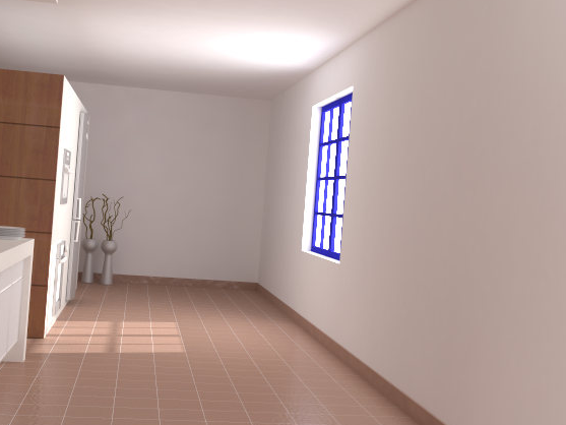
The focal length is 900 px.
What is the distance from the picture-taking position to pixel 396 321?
5552mm

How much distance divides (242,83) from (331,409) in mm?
5858

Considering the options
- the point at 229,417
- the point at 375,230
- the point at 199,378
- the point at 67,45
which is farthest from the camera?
the point at 67,45

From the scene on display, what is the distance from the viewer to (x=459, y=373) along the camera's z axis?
444 cm

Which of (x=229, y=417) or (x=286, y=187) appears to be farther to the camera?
(x=286, y=187)

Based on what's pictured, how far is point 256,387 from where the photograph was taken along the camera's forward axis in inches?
221

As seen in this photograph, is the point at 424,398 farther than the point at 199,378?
No

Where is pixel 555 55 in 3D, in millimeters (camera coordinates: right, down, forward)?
(1108, -639, 3637)

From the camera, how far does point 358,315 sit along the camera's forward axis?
6.50m

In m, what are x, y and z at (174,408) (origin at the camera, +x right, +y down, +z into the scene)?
(-0.59, 1.06, 4.92)

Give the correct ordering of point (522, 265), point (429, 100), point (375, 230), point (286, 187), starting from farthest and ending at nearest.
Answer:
point (286, 187)
point (375, 230)
point (429, 100)
point (522, 265)

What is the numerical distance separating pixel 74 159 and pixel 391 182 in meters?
3.83

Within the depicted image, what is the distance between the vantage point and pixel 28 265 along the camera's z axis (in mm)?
5889

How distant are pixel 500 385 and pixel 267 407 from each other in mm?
1601

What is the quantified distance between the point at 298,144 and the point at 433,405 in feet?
16.8

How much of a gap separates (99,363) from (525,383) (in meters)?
3.25

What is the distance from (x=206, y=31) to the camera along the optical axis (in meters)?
7.27

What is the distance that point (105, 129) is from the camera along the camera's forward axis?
454 inches

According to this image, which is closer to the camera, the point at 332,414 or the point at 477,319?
the point at 477,319

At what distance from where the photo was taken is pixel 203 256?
11.8 meters

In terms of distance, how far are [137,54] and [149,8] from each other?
7.40ft

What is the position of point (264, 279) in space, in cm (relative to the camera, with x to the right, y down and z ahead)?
(-23, 83, 1126)

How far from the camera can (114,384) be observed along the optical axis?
5410 mm
